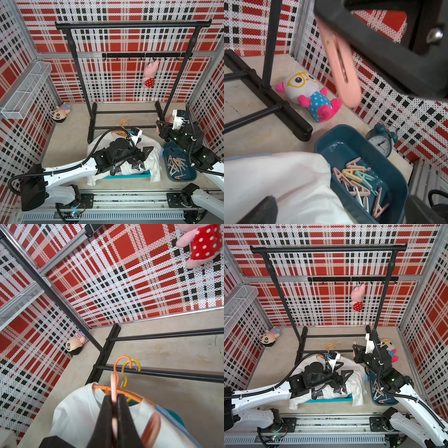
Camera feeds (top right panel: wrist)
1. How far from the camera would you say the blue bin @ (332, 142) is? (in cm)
44.8 cm.
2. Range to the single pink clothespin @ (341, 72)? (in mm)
89 mm.
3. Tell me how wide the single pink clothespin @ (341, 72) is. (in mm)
14 mm.
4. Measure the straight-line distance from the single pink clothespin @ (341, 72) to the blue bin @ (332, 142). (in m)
0.371 m.
